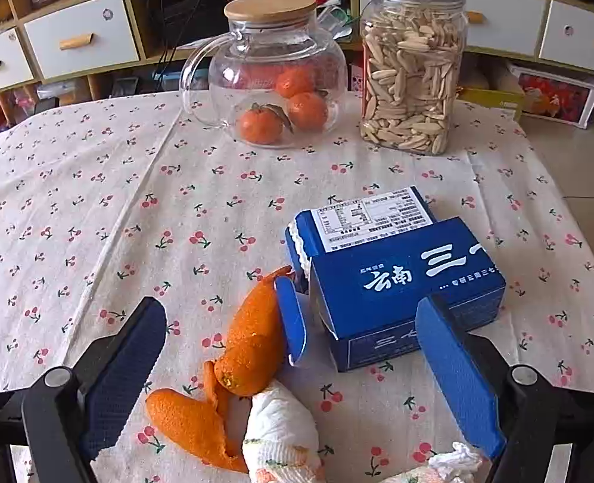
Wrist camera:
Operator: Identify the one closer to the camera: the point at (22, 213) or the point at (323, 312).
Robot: The point at (323, 312) sits closer.
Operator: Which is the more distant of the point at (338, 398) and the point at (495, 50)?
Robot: The point at (495, 50), it's more distant.
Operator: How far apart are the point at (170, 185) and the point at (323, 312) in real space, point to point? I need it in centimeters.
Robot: It comes to 19.5 centimeters.
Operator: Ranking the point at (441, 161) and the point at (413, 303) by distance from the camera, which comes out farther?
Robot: The point at (441, 161), I'd say.
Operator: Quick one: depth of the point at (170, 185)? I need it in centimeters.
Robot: That's 31.3 centimeters.
